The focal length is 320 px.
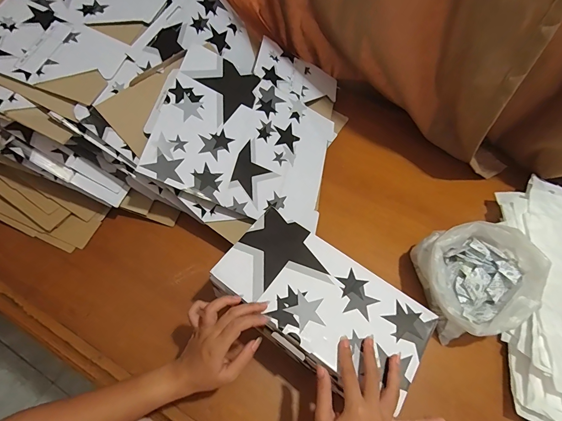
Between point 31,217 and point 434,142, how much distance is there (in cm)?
79.4

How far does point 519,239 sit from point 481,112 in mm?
212

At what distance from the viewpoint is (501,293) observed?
49.9cm

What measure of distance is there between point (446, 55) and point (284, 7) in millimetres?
376

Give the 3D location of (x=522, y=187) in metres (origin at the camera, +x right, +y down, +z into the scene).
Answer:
(0.476, -0.046, 0.668)

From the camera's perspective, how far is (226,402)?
45.5 cm

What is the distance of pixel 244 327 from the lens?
15.06 inches

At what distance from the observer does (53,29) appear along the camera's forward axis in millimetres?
480

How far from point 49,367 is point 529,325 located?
1287mm

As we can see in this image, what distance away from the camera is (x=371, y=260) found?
0.591 meters

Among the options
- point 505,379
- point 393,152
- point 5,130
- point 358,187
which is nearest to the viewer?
point 5,130

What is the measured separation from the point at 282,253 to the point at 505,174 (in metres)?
0.526

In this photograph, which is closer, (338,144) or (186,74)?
(186,74)

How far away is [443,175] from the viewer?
70.9cm

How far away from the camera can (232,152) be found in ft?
1.844

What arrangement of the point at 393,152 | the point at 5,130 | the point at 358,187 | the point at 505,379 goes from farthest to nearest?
the point at 393,152
the point at 358,187
the point at 505,379
the point at 5,130

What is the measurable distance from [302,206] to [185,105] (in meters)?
0.272

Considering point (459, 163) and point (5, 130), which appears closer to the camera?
point (5, 130)

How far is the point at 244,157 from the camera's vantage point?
0.571 m

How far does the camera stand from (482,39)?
1.612 feet

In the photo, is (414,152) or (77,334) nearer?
(77,334)

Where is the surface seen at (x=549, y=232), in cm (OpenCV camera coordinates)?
(46.2, 3.7, 58.5)

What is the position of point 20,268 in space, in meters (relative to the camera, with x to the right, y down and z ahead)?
(-0.440, 0.097, 0.517)
